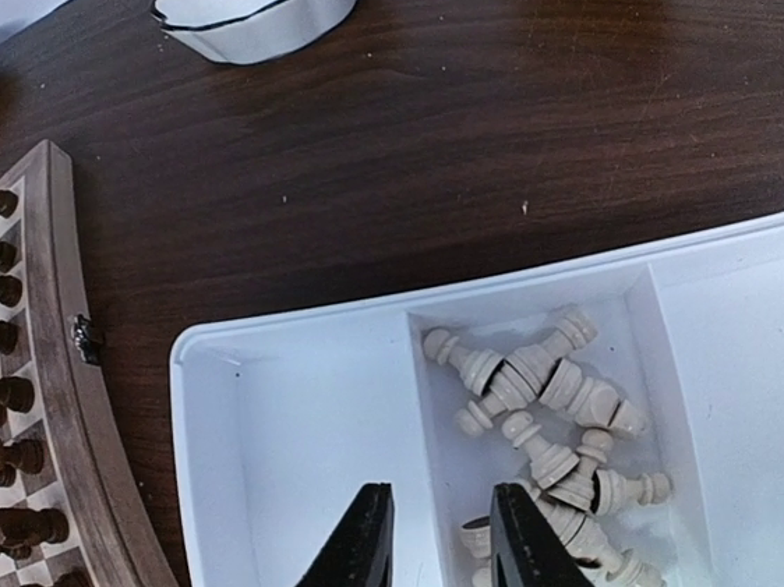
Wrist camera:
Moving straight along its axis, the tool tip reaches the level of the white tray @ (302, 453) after 57 mm.
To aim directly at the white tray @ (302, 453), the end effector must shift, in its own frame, down.
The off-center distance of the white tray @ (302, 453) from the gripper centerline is 52 mm left.
